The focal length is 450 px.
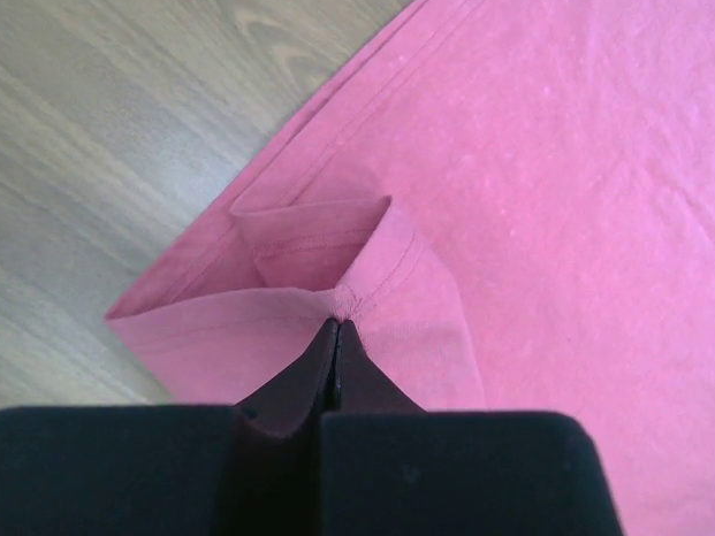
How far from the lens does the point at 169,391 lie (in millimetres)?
206

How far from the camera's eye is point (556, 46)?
0.26 m

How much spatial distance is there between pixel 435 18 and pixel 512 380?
202 mm

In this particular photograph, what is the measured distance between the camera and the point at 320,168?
0.22 m

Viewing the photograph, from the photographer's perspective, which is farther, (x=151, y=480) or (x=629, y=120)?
(x=629, y=120)

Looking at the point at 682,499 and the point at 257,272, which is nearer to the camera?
the point at 257,272

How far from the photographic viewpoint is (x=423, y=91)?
236 mm

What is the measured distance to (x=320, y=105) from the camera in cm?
22.2

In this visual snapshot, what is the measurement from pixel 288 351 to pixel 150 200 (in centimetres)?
9.2

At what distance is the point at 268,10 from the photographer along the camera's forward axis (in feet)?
0.70

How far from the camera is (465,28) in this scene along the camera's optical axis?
0.24 metres

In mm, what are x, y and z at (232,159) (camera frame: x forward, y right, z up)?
(212, -59, 51)

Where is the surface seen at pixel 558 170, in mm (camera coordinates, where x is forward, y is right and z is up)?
(260, 117, 56)

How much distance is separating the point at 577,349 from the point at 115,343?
0.25m

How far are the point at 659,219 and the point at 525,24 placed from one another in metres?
0.15

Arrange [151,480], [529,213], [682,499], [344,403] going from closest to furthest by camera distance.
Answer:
[151,480] → [344,403] → [529,213] → [682,499]

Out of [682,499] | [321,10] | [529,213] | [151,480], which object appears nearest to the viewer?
[151,480]

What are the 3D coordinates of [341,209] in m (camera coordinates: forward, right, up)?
(0.219, -0.008, 0.028)

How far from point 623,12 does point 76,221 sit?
0.32 meters

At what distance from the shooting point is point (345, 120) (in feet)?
0.74

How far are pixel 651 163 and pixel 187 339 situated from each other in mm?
287

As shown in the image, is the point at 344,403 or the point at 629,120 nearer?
the point at 344,403

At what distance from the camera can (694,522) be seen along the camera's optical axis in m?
0.30
